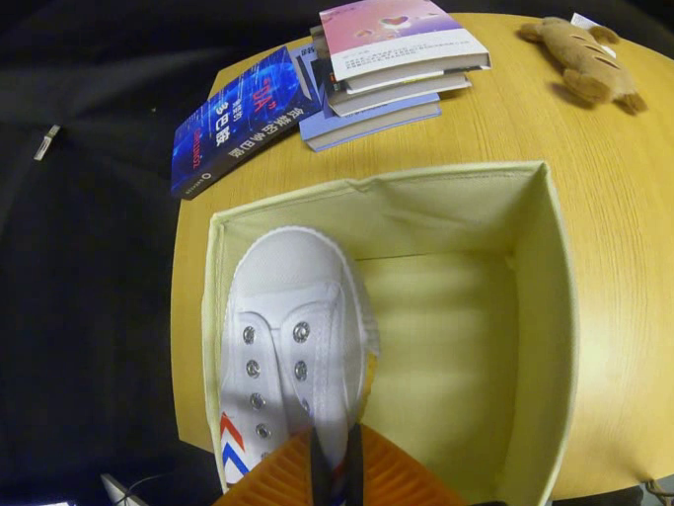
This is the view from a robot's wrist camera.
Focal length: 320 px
Q1. Is distance camera to the point at (299, 102) smaller than 15 cm? Answer yes or no.
A1. No

Q2. Distance of the point at (436, 434) from the lens?
A2. ~25.9 cm

Q3. how about the point at (435, 135), is it farther than 60 cm from the camera
Answer yes or no.
A3. No

Q4. What is the distance between the point at (299, 102) and the point at (598, 423), measured point to point?
A4. ~50.8 cm

Q5. The point at (209, 131) vs the point at (598, 423): is the first one nearer the camera? Answer yes or no.
A5. No

Q6. What depth does the camera see the point at (266, 135) at?
A6. ~37.7 cm

